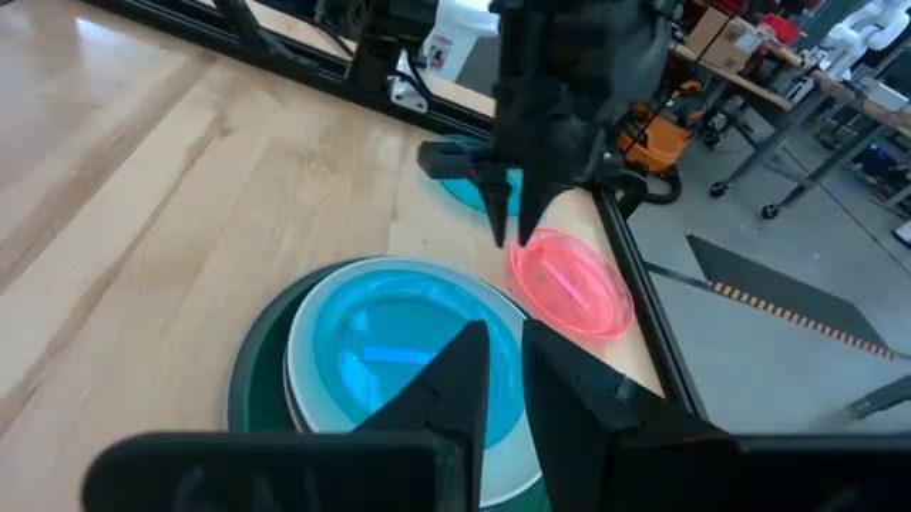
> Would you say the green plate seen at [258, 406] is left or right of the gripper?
For the green plate seen at [258, 406], it's left.
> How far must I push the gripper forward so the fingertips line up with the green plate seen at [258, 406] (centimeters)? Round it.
12 centimeters in the pointing direction.
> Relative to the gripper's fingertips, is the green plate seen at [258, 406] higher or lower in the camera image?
The green plate seen at [258, 406] is lower in the camera image.
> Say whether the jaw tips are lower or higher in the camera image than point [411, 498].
In the camera image, the jaw tips appear higher than point [411, 498].
